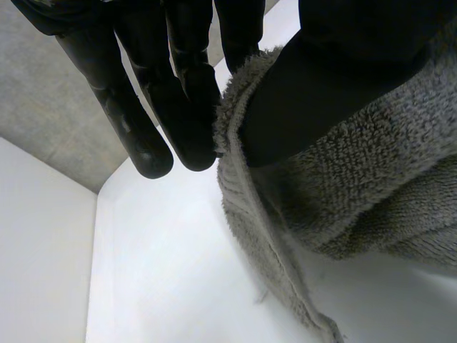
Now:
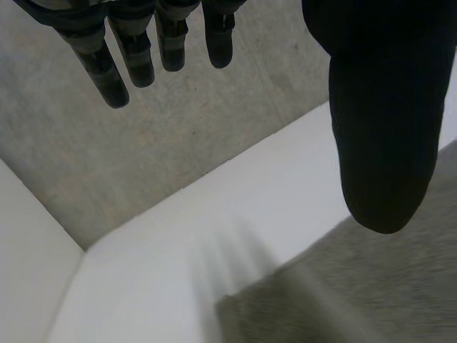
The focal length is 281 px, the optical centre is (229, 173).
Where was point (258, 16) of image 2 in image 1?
out of view
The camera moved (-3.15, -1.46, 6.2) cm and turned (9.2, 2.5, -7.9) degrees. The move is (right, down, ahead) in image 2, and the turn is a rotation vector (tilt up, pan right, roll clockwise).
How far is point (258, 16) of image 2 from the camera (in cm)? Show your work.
Match in image 1: out of view, so can't triangulate
Depth by eye ~ 62.0 cm
